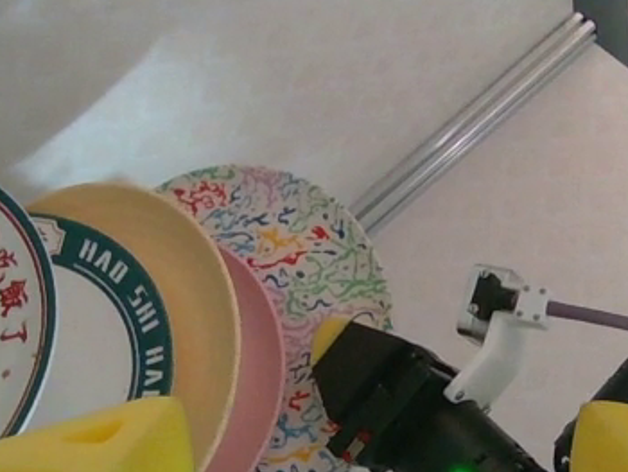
which way from the green-rimmed plate at (101, 329) are the jaws in the image, right or left?
Answer: Right
Would the fingertips move past the green-rimmed plate at (101, 329) with the gripper advancing 10 centimetres?
Answer: No
